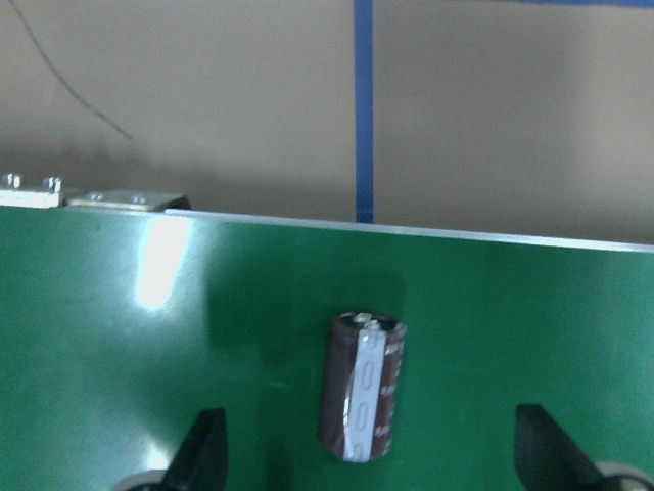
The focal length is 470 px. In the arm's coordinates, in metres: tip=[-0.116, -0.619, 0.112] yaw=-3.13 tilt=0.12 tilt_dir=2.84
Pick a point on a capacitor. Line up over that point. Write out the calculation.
Capacitor: at (366, 345)
Going straight down, the gripper lands at: (353, 382)
Gap right in the image ~ 0.005 m
Gap up in the image ~ 0.016 m
Image right, in the arm's axes = (cos(yaw), sin(yaw)) = (cos(-3.13), sin(-3.13)) = (-1.000, -0.012)
Image up, in the arm's axes = (-sin(yaw), cos(yaw)) = (0.012, -1.000)
Move = gap right * image right + gap up * image up = 0.005 * (-1.000, -0.012) + 0.016 * (0.012, -1.000) = (-0.005, -0.016) m
Target = tip + move = (-0.116, -0.619) + (-0.005, -0.016) = (-0.121, -0.635) m
Length of the move = sqrt((-0.005)**2 + (-0.016)**2) = 0.017 m
Lined up already (within 0.02 m)? 0.017 < 0.02, so yes
